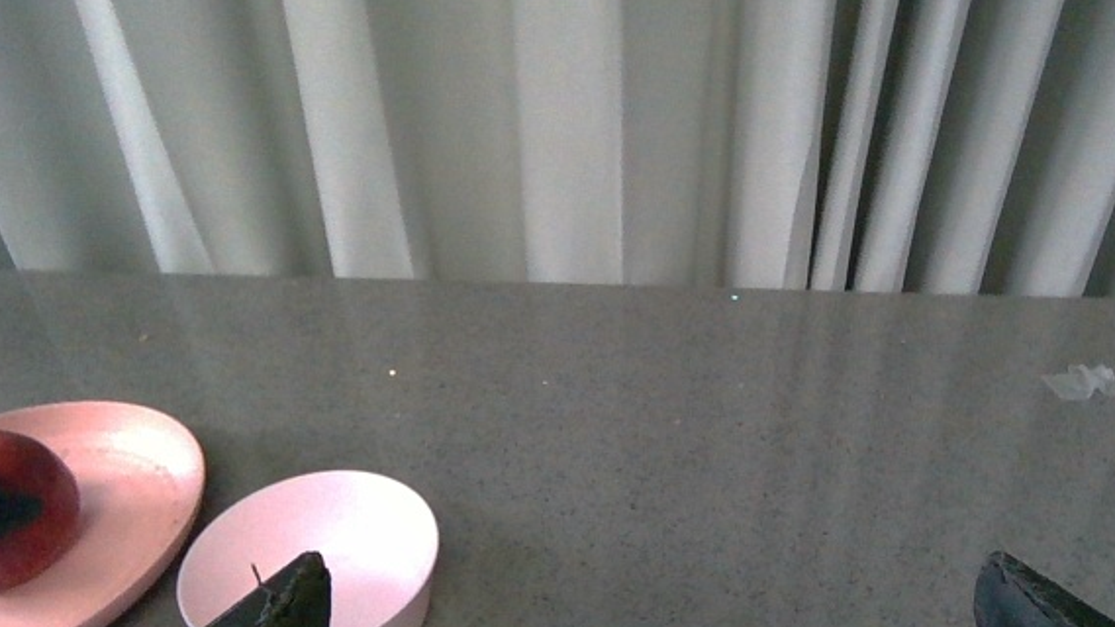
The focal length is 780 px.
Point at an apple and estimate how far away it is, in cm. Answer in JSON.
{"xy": [20, 492], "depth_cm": 39.6}
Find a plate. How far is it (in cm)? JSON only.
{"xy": [138, 463], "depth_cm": 49.0}
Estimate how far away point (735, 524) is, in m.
0.449
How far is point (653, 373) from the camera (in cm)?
59.1
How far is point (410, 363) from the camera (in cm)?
60.2
